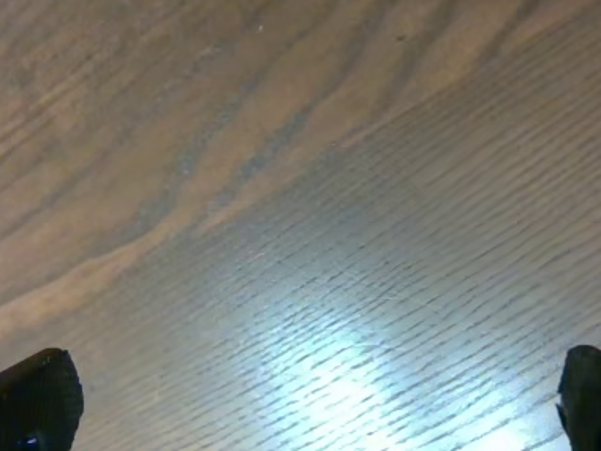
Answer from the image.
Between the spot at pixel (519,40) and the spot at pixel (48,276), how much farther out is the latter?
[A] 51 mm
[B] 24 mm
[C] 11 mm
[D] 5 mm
A

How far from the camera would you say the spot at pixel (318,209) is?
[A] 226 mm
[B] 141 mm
A

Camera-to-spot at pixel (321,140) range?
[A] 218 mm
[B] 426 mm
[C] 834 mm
A

